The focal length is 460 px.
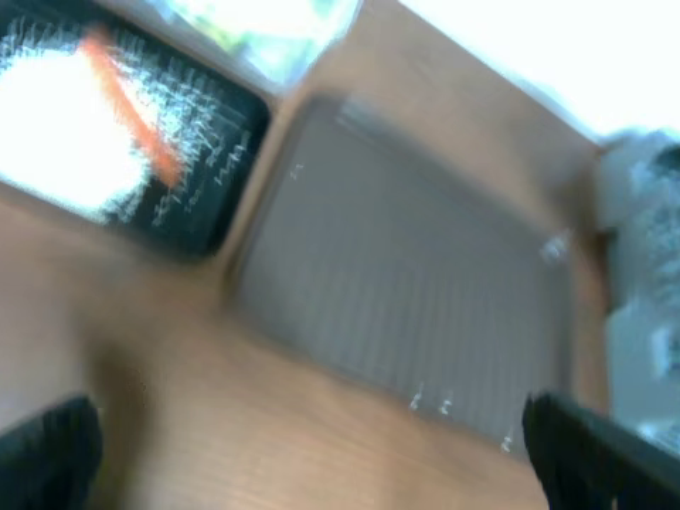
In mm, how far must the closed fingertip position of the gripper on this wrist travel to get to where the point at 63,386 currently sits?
270

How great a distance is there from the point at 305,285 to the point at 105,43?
0.924 feet

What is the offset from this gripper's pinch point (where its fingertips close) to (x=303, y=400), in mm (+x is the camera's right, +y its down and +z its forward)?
(-23, 85, 281)

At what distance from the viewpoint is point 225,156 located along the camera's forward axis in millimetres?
419

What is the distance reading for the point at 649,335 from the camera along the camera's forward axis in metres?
0.58

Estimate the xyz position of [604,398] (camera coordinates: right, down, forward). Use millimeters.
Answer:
(317, 173, 571)

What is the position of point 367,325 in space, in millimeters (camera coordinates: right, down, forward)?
(25, 65, 433)

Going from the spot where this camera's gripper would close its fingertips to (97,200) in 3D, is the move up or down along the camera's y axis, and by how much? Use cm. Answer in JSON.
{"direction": "up", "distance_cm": 7.6}

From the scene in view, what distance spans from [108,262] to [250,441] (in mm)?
172

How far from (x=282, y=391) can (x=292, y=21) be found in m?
0.39

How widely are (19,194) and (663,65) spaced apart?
0.85 m

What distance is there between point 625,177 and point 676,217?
0.387 ft

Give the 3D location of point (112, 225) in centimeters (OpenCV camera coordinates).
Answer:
(-17.5, -2.2, 34.3)

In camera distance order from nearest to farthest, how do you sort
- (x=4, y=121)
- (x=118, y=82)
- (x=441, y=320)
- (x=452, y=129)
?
(x=4, y=121), (x=118, y=82), (x=441, y=320), (x=452, y=129)

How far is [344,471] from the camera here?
371 millimetres

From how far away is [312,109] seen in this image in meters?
0.50

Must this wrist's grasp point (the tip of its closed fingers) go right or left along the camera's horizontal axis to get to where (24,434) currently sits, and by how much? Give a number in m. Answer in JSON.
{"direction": "left", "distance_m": 0.046}

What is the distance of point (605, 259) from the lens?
0.69 metres

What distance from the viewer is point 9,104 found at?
335 mm

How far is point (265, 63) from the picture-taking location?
48.7 cm

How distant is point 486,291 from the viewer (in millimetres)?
532

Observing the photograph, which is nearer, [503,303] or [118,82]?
[118,82]

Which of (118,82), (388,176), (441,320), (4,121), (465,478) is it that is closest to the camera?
(4,121)

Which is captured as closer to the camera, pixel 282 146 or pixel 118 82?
pixel 118 82

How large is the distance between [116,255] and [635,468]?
1.141 ft

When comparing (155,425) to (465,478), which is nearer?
(155,425)

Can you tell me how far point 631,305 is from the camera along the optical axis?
0.62 meters
